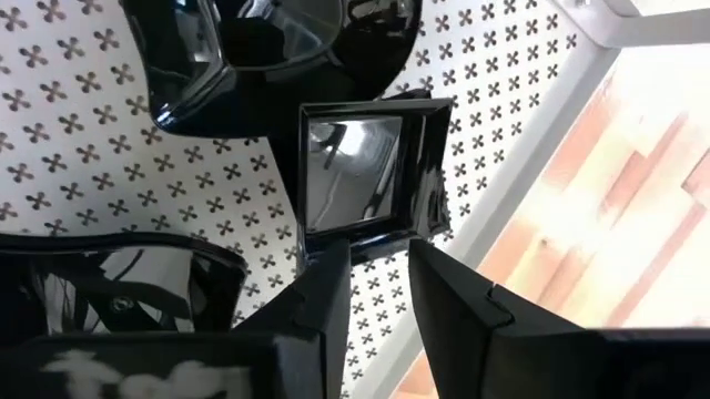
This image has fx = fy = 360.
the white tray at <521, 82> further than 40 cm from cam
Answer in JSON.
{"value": false}
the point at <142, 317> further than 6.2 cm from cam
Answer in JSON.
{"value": true}
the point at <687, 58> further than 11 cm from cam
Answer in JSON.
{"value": true}
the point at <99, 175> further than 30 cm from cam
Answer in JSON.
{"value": false}
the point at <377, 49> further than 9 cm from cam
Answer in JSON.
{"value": true}
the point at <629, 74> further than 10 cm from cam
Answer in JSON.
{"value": true}
